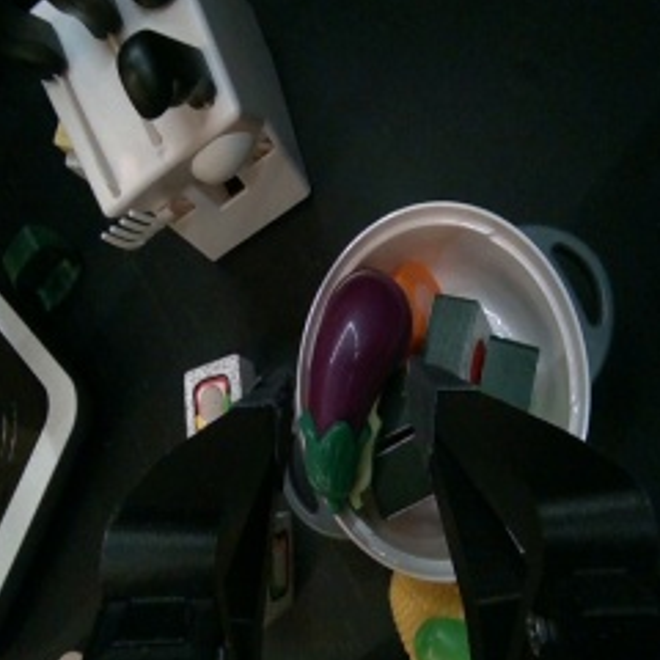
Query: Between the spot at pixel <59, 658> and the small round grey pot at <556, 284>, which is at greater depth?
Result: spot at pixel <59, 658>
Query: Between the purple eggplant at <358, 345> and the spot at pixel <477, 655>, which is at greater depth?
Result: purple eggplant at <358, 345>
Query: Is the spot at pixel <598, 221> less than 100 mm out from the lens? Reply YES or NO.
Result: NO.
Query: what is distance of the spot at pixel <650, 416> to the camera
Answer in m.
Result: 0.190
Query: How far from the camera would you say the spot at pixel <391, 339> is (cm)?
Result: 17.6
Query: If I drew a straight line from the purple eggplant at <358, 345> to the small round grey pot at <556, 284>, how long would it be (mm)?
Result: 78
